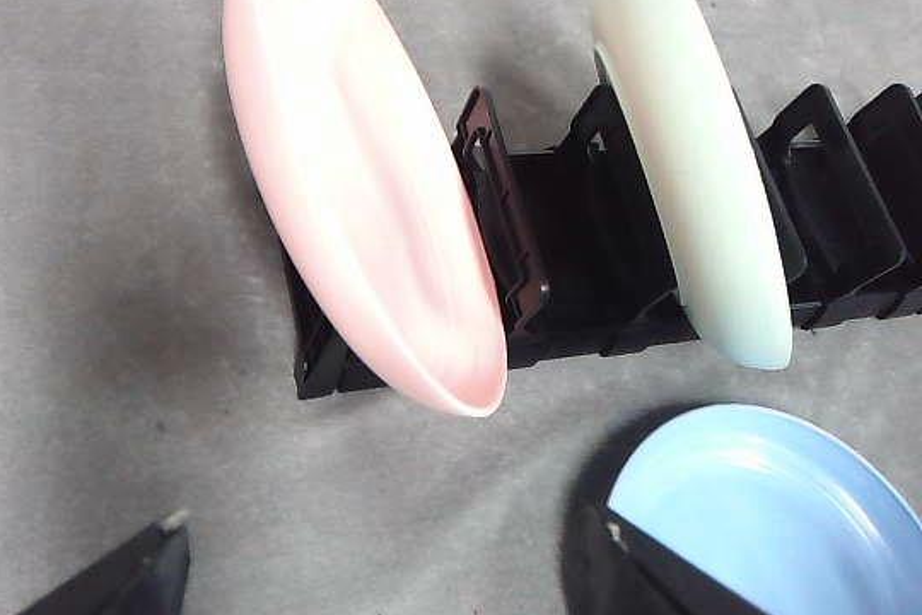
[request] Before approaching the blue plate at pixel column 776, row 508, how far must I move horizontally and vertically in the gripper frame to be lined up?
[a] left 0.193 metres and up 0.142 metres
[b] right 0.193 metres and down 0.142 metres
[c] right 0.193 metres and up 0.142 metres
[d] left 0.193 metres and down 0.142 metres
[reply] b
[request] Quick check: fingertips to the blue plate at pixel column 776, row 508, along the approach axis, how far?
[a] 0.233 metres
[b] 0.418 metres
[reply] a
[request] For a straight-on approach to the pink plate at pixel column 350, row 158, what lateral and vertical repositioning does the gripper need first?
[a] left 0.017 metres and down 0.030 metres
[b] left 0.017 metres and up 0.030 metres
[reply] b
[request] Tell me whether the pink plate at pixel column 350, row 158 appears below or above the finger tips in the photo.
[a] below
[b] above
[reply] b
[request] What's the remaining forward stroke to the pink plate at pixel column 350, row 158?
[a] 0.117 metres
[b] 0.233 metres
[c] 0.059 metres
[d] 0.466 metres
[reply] b
